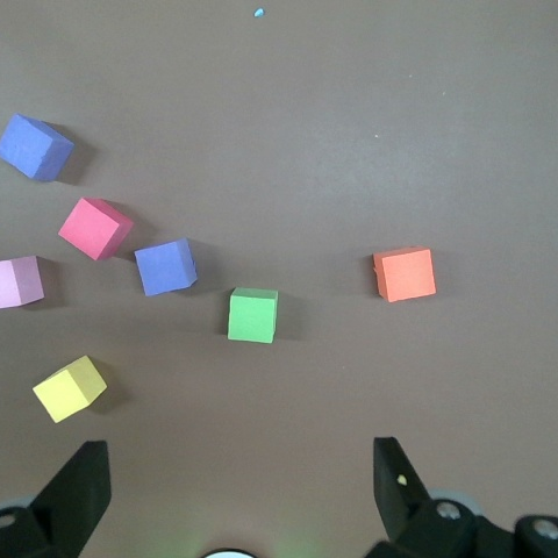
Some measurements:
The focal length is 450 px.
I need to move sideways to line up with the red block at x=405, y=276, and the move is 18 centimetres to the right.
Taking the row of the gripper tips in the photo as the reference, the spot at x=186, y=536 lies below it.
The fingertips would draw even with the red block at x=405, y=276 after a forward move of 41 centimetres.
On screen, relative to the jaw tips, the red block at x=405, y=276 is higher.
